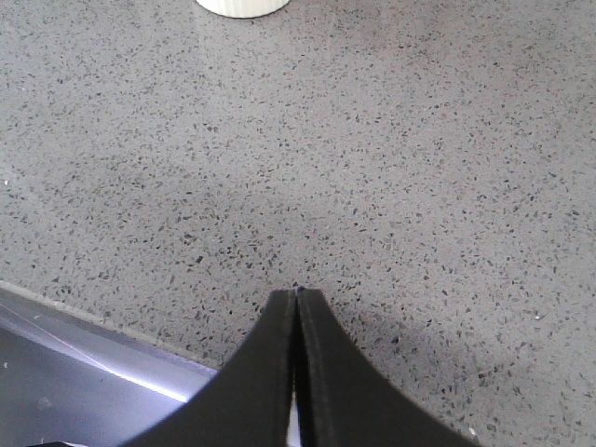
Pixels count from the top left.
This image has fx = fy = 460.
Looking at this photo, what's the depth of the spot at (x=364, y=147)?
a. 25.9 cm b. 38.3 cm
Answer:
a
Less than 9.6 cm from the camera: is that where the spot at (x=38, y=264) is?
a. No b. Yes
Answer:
a
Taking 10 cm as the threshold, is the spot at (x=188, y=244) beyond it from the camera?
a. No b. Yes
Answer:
b
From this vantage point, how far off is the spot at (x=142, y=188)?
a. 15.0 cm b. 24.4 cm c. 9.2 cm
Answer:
b
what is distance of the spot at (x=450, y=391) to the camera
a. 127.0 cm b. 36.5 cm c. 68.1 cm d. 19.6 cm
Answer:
d
